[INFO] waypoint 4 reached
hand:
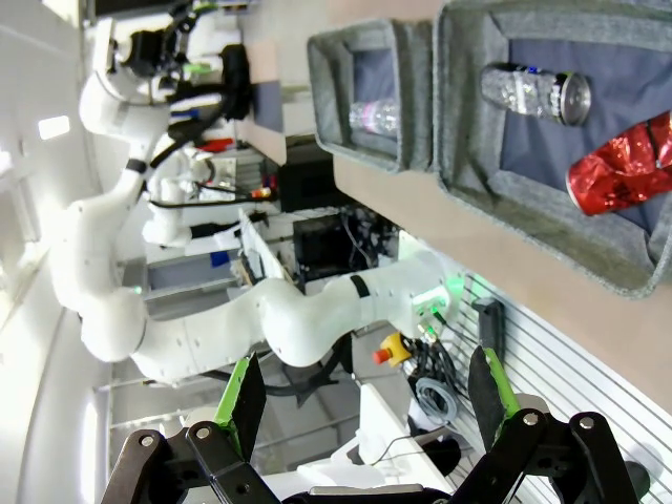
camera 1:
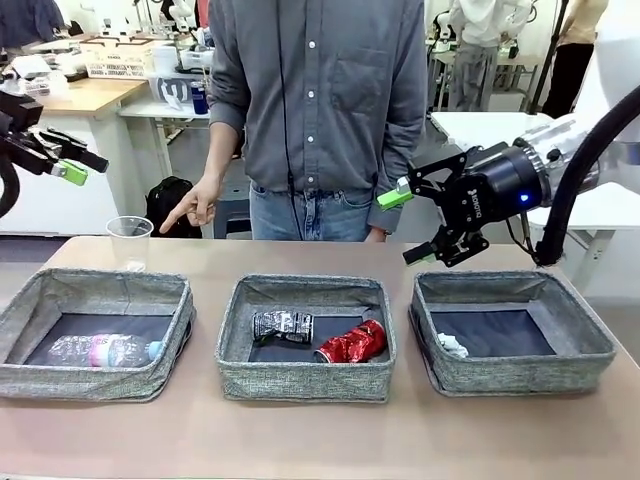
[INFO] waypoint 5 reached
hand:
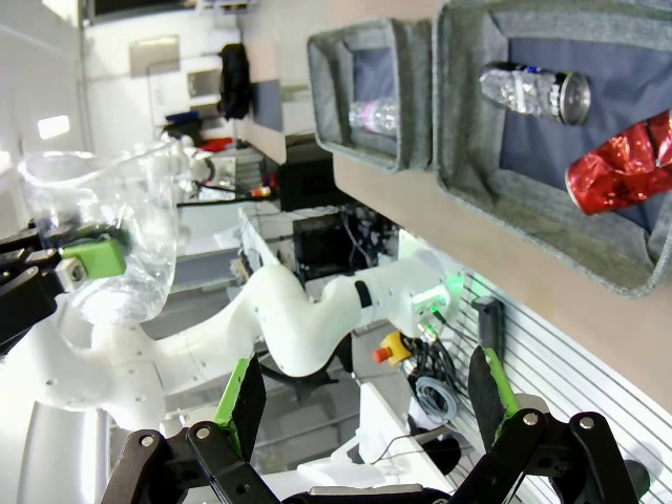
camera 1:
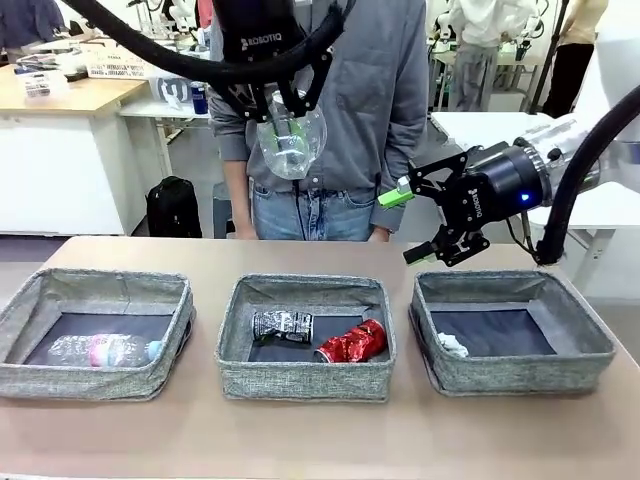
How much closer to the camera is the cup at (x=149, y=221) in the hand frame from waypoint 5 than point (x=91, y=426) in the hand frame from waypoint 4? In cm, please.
243 centimeters.
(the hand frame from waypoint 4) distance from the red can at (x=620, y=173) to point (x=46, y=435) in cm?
About 296 centimeters.
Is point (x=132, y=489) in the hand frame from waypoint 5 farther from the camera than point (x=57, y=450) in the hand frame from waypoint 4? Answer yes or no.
No.
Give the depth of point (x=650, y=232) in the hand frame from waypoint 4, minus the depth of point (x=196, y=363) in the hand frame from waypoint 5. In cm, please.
-41 centimeters.
